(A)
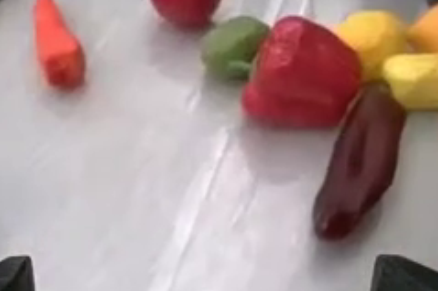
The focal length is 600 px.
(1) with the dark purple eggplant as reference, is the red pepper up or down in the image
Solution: up
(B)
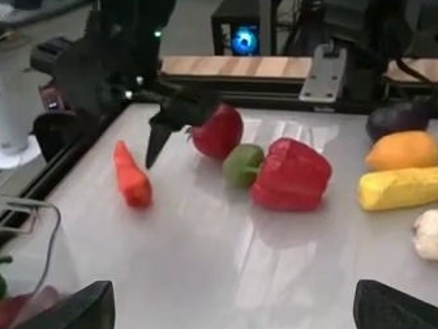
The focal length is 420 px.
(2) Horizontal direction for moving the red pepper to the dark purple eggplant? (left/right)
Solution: right
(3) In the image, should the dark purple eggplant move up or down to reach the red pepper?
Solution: down
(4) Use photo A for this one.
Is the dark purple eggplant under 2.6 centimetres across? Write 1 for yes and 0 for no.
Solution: 0
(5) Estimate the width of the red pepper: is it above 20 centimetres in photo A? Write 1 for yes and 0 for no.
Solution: 0
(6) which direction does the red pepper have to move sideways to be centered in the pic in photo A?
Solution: left
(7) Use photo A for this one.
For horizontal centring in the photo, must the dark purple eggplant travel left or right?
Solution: left
